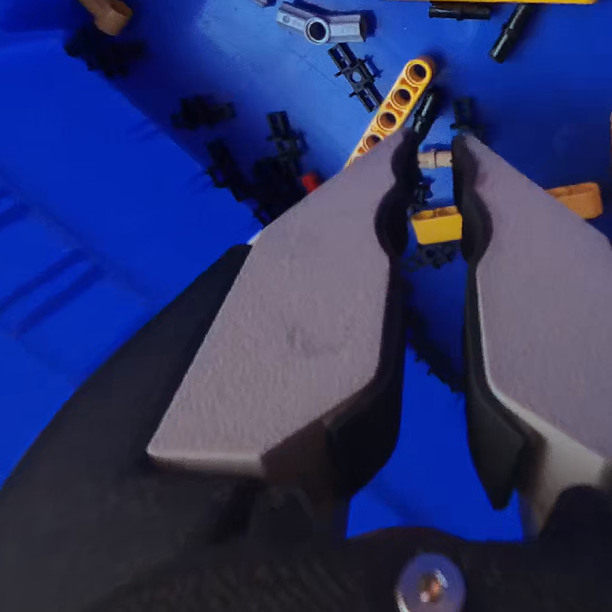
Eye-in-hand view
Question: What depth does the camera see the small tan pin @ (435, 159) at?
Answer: 15.4 cm from the camera.

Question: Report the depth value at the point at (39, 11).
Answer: 16.8 cm from the camera.

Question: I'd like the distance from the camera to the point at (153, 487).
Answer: Depth: 7.2 cm.

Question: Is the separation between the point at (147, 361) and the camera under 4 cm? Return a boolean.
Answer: false

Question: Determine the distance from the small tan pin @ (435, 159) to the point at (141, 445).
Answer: approx 11.1 cm

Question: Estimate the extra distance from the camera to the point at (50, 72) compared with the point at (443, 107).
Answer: Around 2.9 cm, I think.

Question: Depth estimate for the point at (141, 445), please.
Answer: 7.6 cm.

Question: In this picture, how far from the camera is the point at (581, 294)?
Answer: Somewhere near 8.0 cm.

